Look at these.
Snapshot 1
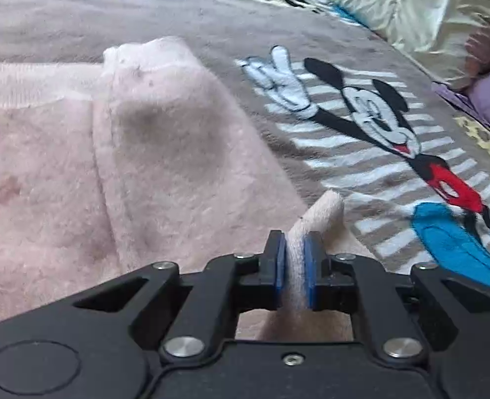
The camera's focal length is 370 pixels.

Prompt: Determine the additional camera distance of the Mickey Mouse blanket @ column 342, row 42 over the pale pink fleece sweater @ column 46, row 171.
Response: 13.0 inches.

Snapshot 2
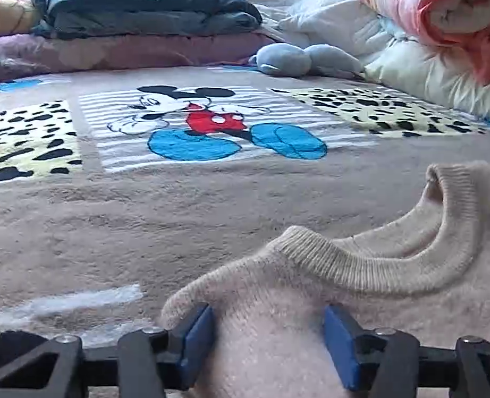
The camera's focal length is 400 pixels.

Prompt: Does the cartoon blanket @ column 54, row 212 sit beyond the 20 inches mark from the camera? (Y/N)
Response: N

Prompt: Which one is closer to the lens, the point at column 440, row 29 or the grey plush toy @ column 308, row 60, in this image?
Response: The point at column 440, row 29 is closest.

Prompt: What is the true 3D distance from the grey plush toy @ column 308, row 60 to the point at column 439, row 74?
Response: Straight line: 11.0 inches.

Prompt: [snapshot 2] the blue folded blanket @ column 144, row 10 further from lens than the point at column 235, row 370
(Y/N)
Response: Y

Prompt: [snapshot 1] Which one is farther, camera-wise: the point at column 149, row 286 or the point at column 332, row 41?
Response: That's the point at column 332, row 41.

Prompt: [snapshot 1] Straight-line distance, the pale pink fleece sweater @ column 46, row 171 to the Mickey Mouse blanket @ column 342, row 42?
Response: My estimate is 18.4 inches.

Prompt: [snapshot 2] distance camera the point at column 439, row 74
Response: 28.5 inches, roughly.

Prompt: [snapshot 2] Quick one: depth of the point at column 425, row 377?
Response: Close to 3.4 inches.

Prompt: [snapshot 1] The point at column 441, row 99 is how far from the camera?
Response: About 20.8 inches from the camera.

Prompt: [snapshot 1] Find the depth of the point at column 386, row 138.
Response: The point at column 386, row 138 sits about 14.0 inches away.

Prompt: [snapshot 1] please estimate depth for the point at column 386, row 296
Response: I'd estimate 3.1 inches.

